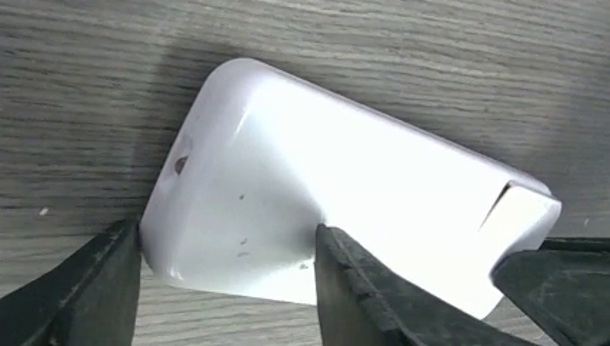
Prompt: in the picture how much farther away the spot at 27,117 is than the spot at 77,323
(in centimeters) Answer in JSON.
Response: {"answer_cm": 3.6}

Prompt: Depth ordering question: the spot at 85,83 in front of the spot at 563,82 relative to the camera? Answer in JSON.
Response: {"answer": true}

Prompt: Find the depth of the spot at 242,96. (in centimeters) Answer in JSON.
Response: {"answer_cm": 12.6}

